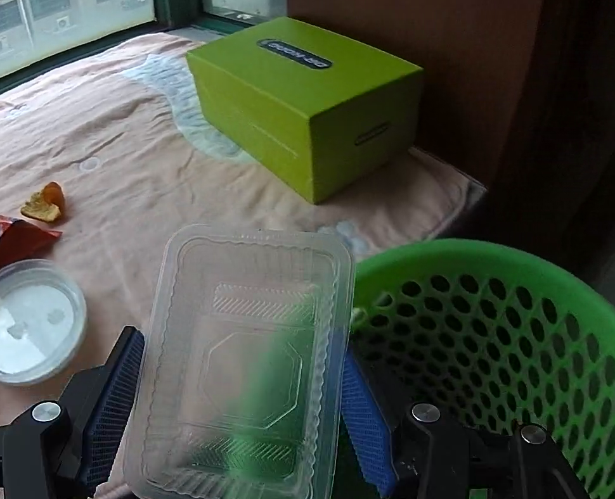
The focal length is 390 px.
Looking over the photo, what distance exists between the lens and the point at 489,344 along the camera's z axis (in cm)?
28.7

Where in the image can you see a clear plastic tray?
(246, 385)

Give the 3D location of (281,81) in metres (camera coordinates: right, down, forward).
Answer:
(-0.018, -0.138, 0.302)

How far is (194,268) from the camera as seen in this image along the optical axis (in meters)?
0.124

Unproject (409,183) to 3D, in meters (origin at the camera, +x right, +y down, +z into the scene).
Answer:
(0.095, -0.059, 0.349)

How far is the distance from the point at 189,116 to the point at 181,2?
0.489m

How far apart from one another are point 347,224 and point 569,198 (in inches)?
20.41

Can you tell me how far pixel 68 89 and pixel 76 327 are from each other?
486mm

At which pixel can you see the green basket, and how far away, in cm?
[550, 334], 24.9 cm

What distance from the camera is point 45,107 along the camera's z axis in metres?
0.466

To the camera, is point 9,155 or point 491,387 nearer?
point 491,387

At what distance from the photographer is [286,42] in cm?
35.8

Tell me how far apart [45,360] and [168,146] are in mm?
263

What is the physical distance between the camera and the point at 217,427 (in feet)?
0.352

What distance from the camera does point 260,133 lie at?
334 mm

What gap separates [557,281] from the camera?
0.773ft

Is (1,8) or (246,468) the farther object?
(1,8)

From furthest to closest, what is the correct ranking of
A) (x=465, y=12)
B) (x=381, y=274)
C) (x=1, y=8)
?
(x=1, y=8) > (x=465, y=12) > (x=381, y=274)

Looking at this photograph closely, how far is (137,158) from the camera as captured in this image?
1.216 feet
